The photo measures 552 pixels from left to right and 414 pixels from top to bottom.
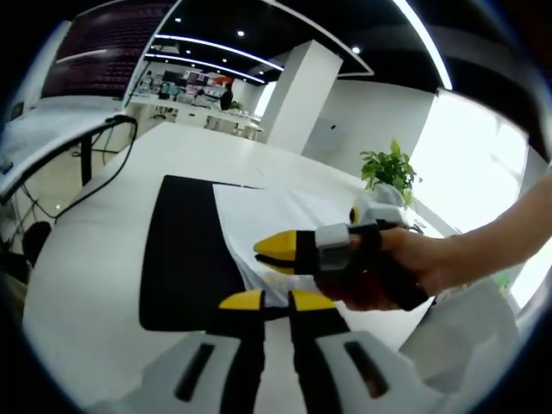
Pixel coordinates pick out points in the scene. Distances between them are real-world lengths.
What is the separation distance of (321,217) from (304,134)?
115.60 inches

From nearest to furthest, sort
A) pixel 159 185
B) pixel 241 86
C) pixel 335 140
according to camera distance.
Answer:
pixel 159 185 → pixel 335 140 → pixel 241 86

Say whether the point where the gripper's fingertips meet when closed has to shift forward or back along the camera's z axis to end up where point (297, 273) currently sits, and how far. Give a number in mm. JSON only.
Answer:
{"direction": "forward", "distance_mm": 82}

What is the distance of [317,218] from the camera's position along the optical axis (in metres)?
0.408

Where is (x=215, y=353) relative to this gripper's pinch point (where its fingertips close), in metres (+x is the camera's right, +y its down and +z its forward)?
(-0.026, -0.005, -0.069)

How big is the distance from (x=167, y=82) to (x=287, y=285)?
5.938m

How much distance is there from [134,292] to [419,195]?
2.824 metres

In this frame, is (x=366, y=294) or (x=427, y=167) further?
(x=427, y=167)

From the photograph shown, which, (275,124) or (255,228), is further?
(275,124)

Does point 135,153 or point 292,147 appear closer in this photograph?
point 135,153

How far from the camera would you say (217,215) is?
0.293 m

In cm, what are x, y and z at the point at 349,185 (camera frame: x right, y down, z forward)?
(44.5, -13.5, 105.1)

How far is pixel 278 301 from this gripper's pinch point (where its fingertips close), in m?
0.088

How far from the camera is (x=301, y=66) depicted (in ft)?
7.423

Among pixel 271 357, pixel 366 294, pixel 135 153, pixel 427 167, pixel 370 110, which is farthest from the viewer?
pixel 370 110

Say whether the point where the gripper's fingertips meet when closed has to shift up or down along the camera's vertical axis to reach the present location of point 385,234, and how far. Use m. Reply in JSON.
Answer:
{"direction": "up", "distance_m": 0.031}

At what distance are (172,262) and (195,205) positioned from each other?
0.132 m

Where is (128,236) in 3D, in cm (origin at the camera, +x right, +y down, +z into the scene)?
(-19.2, 3.8, 17.2)

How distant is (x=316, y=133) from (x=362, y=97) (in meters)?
1.291

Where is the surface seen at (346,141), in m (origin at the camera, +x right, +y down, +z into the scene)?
(1.290, -1.219, 3.083)

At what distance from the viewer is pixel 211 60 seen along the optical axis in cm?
458.9

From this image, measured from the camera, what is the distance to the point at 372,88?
265.5 cm

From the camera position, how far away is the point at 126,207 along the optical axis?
8.26 inches

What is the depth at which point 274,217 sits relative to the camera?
0.349 m

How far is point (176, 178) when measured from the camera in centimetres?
33.9

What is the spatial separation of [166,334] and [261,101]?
23.403 ft

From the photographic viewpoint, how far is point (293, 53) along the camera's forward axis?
246.7cm
